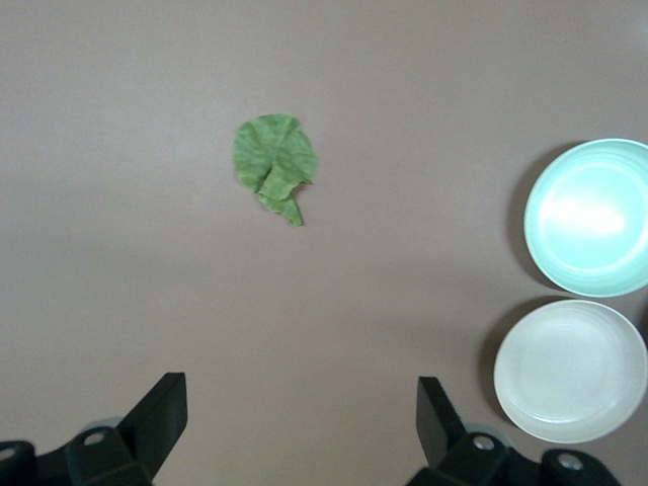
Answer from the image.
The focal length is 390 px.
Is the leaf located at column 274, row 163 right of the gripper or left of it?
left
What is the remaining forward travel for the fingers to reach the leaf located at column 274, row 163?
36.0 centimetres
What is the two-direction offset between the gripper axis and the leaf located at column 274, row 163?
left: 5.8 centimetres, then up: 14.0 centimetres
